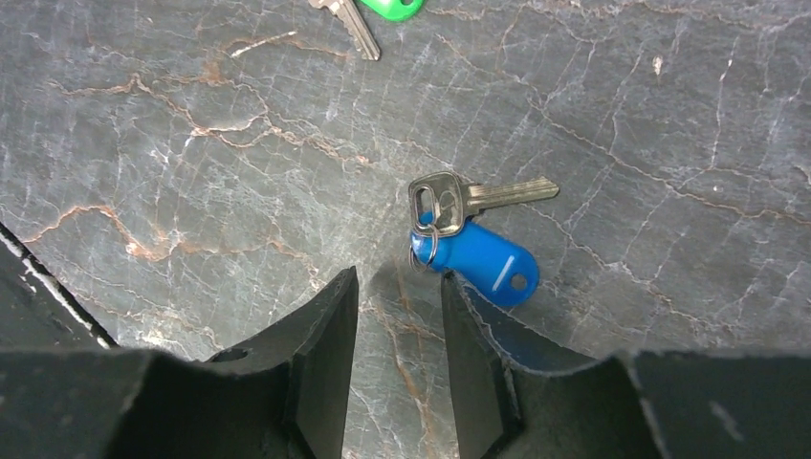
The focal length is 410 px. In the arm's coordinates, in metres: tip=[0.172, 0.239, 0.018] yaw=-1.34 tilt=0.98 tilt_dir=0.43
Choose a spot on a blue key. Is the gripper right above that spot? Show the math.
Blue key: pixel (496, 265)
Spot straight below the gripper: (407, 275)
Gap right in the picture ≈ 0.035 m
Gap up in the picture ≈ 0.004 m
Picture right, in the arm's axes = (cos(yaw), sin(yaw)) = (cos(-1.34), sin(-1.34)) = (0.229, -0.973)
Picture up, in the arm's axes = (-sin(yaw), cos(yaw)) = (0.973, 0.229)
Move = gap right × picture right + gap up × picture up = 0.035 × (0.229, -0.973) + 0.004 × (0.973, 0.229) = (0.012, -0.033) m
Target = tip + move = (0.172, 0.239) + (0.012, -0.033) = (0.184, 0.206) m
Length of the move = √(0.012² + (-0.033)²) = 0.035 m
Lined up (within 0.02 m)? 0.035 ≥ 0.02, so no
